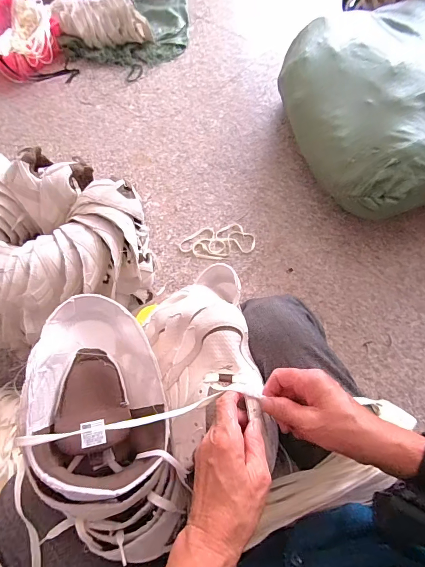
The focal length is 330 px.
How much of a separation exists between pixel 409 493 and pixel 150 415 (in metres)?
0.266

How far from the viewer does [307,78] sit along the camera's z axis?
0.923 m

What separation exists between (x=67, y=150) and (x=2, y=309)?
79.6 centimetres

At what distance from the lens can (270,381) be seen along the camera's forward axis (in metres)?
0.363

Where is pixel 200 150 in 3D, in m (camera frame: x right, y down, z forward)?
(-0.041, -0.467, 1.164)

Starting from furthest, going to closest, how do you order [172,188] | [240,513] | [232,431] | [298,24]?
[298,24] > [172,188] > [232,431] > [240,513]

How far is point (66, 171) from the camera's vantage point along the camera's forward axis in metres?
0.661

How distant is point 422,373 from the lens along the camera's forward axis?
2.689 feet

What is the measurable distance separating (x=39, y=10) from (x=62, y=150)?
2.226ft

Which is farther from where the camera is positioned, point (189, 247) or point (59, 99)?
point (59, 99)

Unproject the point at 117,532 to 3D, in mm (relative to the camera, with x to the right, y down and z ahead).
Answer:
(-101, 266, 355)

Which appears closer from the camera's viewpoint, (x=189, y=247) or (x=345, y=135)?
(x=345, y=135)

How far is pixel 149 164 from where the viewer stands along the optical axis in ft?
3.757

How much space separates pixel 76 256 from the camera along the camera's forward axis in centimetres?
60.9

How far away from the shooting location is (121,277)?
0.723 metres

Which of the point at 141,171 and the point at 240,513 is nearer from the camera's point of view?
the point at 240,513

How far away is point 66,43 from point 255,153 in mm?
936

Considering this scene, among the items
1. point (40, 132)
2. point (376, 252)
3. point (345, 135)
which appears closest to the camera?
point (345, 135)

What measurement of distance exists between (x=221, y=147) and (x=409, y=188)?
2.072 feet

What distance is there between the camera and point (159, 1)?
1.477m

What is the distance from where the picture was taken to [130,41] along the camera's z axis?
136.3 cm

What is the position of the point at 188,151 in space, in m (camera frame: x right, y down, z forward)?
(-0.083, -0.461, 1.163)
